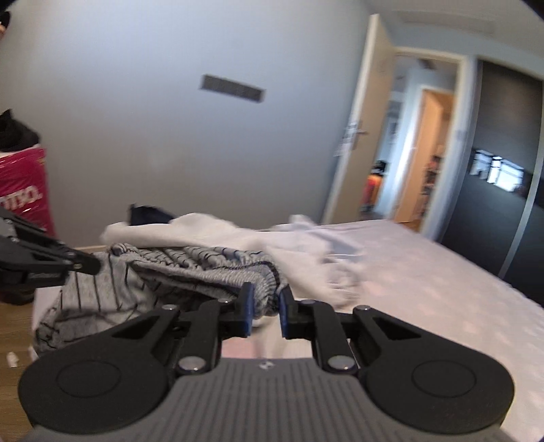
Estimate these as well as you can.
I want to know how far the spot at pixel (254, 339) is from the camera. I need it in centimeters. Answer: 37.9 centimeters
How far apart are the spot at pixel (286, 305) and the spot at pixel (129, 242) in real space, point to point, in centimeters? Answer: 39.9 centimeters
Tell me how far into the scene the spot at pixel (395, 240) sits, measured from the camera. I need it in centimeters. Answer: 108.7 centimeters
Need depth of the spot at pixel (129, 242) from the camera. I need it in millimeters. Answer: 403 millimeters
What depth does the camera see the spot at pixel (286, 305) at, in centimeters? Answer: 9.6 centimeters
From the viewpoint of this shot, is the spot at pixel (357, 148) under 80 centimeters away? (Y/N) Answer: N
